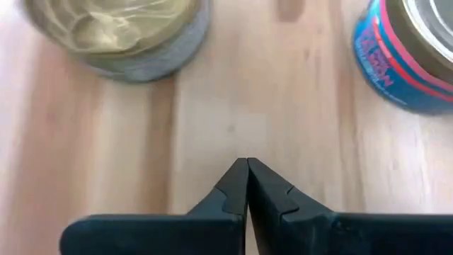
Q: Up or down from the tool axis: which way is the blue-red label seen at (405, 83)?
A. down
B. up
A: B
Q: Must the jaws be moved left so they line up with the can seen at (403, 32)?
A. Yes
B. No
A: B
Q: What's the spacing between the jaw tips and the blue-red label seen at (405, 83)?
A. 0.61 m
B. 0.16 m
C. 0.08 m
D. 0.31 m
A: C
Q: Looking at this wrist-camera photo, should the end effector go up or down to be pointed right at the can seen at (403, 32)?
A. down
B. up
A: B
